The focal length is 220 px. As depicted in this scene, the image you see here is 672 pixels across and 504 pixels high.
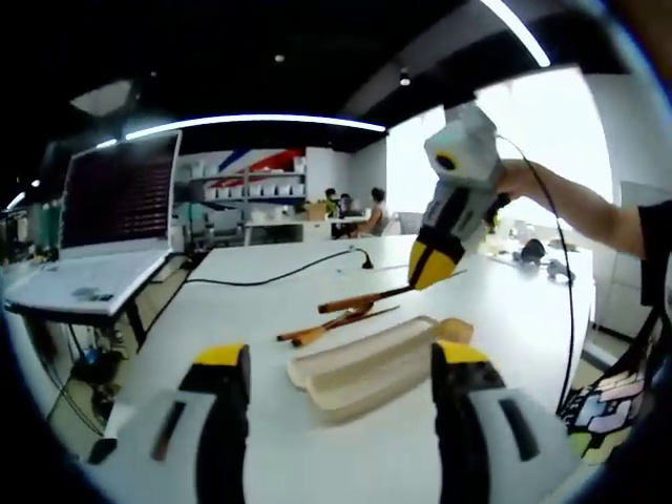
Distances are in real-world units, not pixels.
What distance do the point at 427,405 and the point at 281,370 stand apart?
16.4cm

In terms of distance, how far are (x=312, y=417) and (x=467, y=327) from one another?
24.2cm

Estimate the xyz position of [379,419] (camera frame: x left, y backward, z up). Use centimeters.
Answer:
(-3.4, -15.1, -15.2)

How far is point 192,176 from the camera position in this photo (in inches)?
156.06

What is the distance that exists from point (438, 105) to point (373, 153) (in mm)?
2252

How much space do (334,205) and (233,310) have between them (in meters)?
3.186

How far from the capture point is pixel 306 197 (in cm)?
505.0

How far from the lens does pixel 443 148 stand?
6.86 inches

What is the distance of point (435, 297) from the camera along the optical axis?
1.398ft

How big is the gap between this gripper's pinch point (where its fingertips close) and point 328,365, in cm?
13.8

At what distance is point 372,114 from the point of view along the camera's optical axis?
3.680 m

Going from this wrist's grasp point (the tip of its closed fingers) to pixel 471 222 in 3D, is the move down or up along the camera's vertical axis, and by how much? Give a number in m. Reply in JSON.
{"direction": "up", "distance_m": 0.078}

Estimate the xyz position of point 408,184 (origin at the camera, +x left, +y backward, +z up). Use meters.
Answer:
(-1.247, -3.841, 1.216)

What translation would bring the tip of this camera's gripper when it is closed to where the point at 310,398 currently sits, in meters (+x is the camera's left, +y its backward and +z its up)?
(0.029, -0.055, -0.096)

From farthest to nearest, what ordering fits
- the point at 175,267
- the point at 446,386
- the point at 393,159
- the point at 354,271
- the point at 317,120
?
the point at 393,159
the point at 317,120
the point at 175,267
the point at 354,271
the point at 446,386

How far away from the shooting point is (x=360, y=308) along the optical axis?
0.374 meters

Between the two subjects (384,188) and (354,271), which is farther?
(384,188)

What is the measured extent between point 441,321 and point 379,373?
0.132 meters

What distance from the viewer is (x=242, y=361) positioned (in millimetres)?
84

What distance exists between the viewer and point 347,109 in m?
3.378

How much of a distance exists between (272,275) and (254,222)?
8.891ft

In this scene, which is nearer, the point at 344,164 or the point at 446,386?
the point at 446,386

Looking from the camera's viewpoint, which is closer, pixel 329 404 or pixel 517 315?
pixel 329 404

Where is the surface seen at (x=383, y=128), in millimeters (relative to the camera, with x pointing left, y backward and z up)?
(-856, -3971, 2483)

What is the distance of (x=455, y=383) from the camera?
0.067 m

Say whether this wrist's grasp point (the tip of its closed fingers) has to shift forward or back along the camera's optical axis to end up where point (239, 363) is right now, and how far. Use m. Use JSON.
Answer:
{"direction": "back", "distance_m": 0.044}

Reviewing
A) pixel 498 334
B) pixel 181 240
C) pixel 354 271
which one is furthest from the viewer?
pixel 181 240
